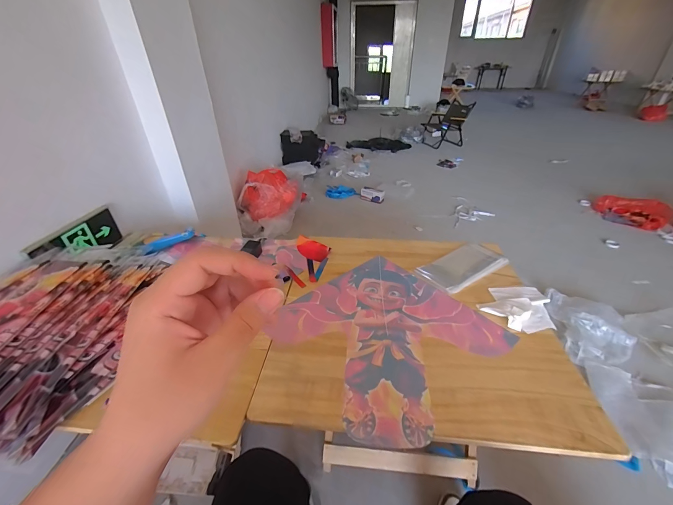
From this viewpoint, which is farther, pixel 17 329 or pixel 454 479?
pixel 454 479

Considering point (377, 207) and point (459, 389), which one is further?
point (377, 207)

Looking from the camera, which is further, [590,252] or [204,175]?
[590,252]

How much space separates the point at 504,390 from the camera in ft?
2.236

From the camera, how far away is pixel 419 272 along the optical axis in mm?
1031

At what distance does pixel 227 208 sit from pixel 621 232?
2609mm

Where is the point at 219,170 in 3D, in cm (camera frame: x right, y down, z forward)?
(-67.0, -46.8, 168.8)

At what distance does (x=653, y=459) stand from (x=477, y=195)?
199.0 cm

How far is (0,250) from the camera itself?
781mm

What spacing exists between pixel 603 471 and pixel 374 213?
1.914 meters

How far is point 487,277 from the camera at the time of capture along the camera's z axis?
0.976 meters

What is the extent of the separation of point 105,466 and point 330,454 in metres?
0.995

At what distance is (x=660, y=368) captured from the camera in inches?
47.19

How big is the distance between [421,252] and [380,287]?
0.825 feet

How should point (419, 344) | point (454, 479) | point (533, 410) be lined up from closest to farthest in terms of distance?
point (533, 410) < point (419, 344) < point (454, 479)

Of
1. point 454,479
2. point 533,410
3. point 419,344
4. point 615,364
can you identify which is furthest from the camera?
point 615,364

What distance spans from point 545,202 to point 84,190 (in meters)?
2.957

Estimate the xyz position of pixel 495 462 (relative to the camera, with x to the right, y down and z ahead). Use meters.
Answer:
(0.522, 0.689, 0.965)

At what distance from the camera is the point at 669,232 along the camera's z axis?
191.3cm

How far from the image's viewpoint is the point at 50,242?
938 mm

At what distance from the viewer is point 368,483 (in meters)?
0.929

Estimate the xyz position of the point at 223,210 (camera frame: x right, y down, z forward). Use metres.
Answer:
(-0.693, -0.257, 1.804)

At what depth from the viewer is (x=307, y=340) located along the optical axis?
0.812 m
